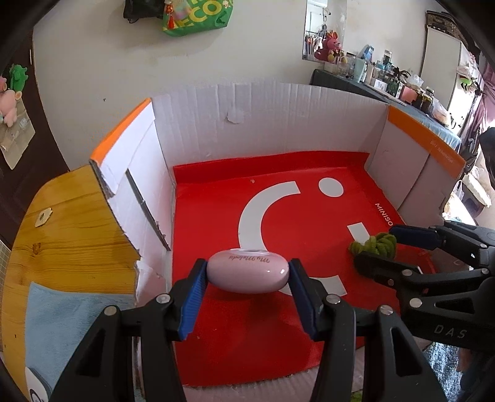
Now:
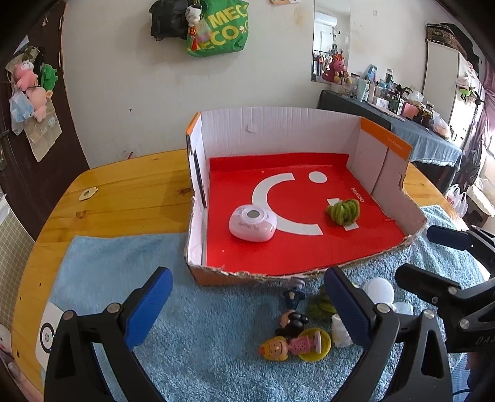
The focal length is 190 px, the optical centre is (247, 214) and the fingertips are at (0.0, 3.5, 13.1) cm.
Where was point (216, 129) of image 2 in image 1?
[178, 121]
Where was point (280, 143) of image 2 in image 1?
[277, 138]
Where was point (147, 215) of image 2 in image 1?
[98, 258]
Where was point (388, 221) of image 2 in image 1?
[423, 256]
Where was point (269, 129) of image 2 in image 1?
[262, 117]
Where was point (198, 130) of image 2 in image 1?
[142, 127]
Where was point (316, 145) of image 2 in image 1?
[328, 139]
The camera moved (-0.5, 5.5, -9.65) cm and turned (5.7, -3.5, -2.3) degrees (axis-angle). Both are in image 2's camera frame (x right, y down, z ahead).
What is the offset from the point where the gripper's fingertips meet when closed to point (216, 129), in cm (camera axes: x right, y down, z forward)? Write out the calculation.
In image 1: (178, 121)
Lens distortion: too large to triangulate
Estimated depth ≈ 26.4 cm
Right of the camera ≈ -4.7 cm
Down from the camera ≈ -12.9 cm
From the fingertips = (right, down, depth) - fingertips = (-4.7, -12.9, 26.4) - (0.0, 3.5, 13.1) = (-4.7, -16.4, 13.3) cm
Is that point where the fingertips would close? no
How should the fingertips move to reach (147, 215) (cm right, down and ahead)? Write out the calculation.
In image 1: (98, 258)
Lens distortion: too large to triangulate
Estimated depth ≈ 25.3 cm
Right of the camera ≈ -14.8 cm
Down from the camera ≈ 0.1 cm
From the fingertips = (right, down, depth) - fingertips = (-14.8, 0.1, 25.3) - (0.0, 3.5, 13.1) = (-14.8, -3.4, 12.2) cm
Is that point where the fingertips would close? no
